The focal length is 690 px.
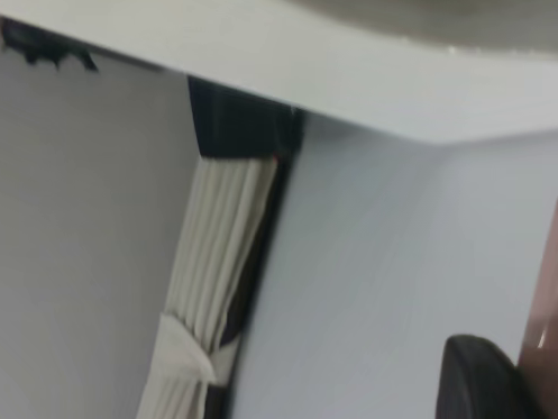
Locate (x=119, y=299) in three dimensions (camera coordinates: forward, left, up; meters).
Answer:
(1.452, 0.339, -0.192)

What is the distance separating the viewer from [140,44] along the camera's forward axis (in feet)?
1.915

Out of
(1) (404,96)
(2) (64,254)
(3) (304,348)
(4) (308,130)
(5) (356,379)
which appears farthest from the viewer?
(2) (64,254)

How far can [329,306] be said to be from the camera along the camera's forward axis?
90.5 cm

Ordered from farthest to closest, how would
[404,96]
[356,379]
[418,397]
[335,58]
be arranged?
[356,379] → [418,397] → [404,96] → [335,58]

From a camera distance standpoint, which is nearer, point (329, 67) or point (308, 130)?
point (329, 67)

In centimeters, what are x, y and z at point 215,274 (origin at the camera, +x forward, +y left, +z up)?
(122.6, 11.5, -11.7)

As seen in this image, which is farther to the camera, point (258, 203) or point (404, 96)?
point (258, 203)

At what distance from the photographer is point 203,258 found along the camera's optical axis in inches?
49.80

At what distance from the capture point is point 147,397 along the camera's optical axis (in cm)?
129.0

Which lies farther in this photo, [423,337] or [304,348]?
[304,348]

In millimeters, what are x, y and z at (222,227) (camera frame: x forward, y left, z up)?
(1244, 102, -33)

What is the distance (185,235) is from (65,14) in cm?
81.7

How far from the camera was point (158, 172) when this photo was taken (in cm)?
148.5

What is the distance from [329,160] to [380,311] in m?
0.316

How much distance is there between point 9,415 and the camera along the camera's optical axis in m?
1.381

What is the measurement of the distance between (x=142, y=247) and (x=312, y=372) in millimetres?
671

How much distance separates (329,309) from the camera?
906 mm

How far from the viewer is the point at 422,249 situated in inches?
28.69

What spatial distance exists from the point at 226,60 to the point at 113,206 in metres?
0.939

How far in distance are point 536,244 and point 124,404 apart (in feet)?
3.615

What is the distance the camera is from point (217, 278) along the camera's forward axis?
121.8 cm

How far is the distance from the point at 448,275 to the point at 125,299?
0.933 metres
